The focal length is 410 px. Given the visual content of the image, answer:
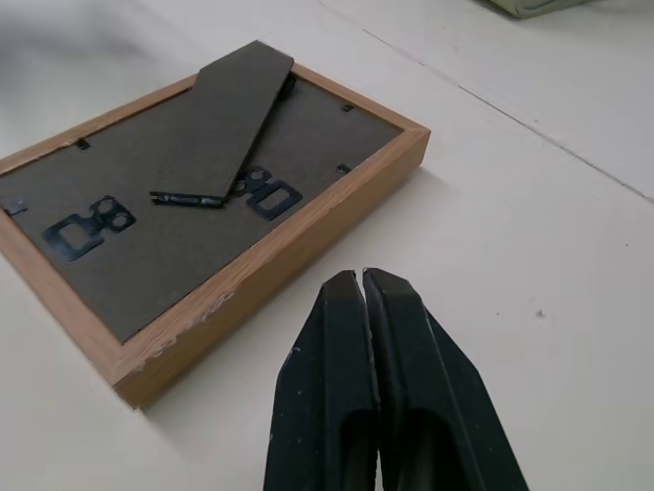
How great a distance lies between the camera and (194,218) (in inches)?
6.06

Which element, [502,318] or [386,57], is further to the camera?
[386,57]

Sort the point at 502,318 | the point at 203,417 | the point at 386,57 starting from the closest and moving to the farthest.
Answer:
the point at 203,417
the point at 502,318
the point at 386,57

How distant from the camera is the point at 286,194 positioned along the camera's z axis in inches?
6.52

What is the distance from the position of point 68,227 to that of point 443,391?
0.146 meters

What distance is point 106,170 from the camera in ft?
0.557

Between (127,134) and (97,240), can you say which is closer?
(97,240)

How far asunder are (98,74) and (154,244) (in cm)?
17.9

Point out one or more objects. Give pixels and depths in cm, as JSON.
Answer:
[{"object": "stand", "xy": [225, 120], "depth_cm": 18.9}]

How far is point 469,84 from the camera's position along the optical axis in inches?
11.22

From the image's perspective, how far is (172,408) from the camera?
0.442ft

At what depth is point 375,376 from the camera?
63 millimetres

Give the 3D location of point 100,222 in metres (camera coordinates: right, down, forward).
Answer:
(-0.084, -0.009, 0.151)

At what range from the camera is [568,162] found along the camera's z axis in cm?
23.5

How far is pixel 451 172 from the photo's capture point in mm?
224

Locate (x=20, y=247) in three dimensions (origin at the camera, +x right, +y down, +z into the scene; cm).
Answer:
(-10.8, 0.1, 14.1)

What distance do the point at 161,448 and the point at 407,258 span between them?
120 mm

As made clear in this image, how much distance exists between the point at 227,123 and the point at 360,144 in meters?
0.062
